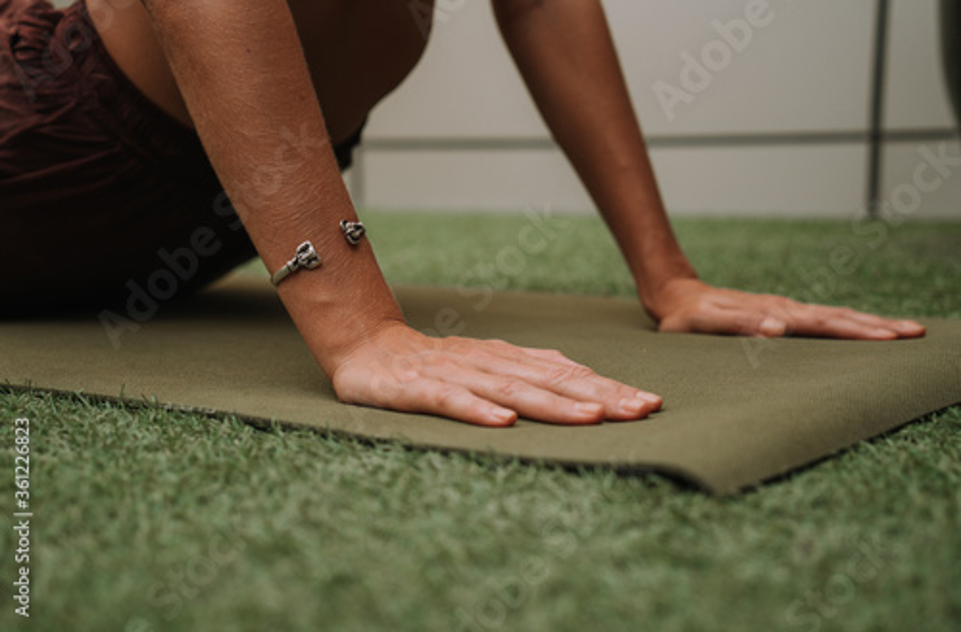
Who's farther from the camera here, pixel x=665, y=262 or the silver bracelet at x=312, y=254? Pixel x=665, y=262.
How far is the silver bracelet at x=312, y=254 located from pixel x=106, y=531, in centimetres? Approx. 20.8 cm.
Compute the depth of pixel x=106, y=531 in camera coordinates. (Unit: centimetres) Approx. 62.6 cm.
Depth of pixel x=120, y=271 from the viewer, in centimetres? Approx. 106.4 cm.
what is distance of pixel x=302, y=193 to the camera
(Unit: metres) Approx. 0.782 m.
